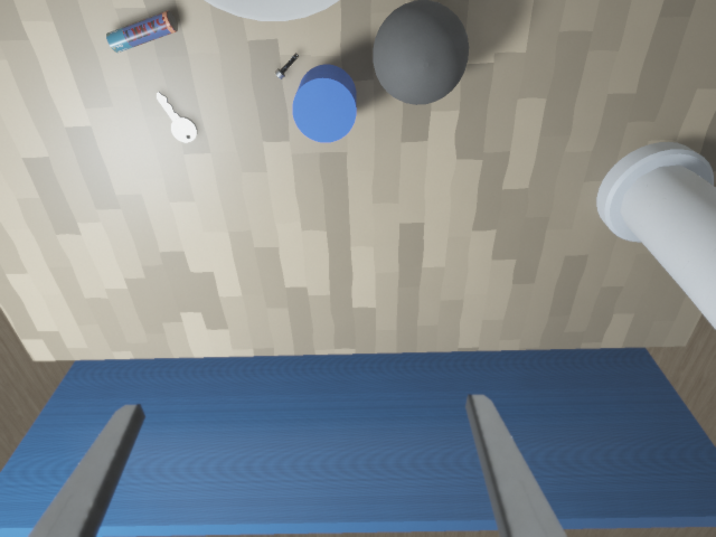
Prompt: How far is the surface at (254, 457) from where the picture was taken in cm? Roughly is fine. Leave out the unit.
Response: 52

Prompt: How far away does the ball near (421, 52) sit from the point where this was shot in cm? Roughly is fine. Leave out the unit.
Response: 30

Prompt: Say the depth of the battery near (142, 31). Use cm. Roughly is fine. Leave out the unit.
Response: 34

